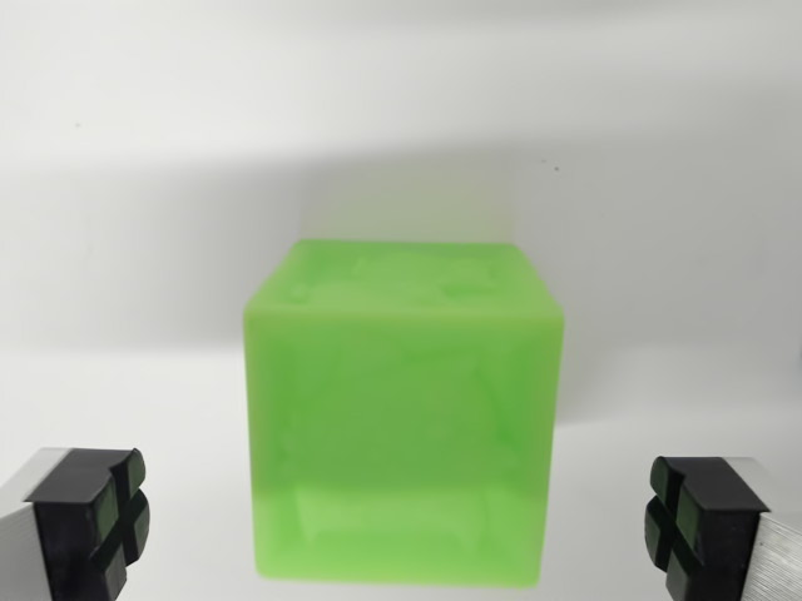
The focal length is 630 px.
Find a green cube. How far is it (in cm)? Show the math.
Pixel: (402, 362)
Edge pixels: (249, 409), (553, 416)
Size in the image = √((553 − 249)² + (416 − 409)²) = 304 px
Real size ≈ 5.3 cm
Depth = focal length × real size / size in the image = 630 × 5.3 / 304 = 11.0 cm
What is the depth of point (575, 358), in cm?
16.4
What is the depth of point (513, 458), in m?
0.114
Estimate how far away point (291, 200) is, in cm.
15.3
